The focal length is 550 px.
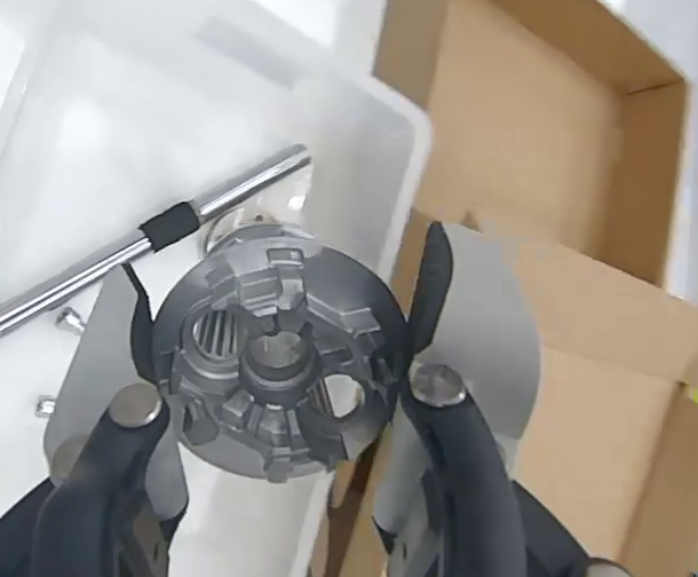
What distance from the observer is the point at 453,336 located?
0.319ft

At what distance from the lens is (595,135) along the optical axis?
558 millimetres

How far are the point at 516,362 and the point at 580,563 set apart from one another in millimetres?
31

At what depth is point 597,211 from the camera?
1.858ft

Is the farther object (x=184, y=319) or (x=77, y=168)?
(x=77, y=168)

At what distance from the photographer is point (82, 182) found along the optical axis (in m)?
0.293

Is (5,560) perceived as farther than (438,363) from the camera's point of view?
No

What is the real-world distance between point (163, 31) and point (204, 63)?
31mm

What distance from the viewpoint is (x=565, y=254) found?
1.144 ft

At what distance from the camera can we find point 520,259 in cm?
33.0

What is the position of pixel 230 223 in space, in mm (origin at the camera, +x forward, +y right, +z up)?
(336, -74, 38)

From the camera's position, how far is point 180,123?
319 mm

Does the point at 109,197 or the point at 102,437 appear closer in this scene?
the point at 102,437

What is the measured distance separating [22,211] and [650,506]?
1.699ft

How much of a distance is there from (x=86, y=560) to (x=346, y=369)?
0.057 m

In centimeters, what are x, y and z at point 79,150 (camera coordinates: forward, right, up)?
(29.0, -15.1, 7.4)

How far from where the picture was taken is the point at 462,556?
7.1 centimetres

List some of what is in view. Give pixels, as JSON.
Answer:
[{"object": "clear plastic tray", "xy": [364, 111]}]
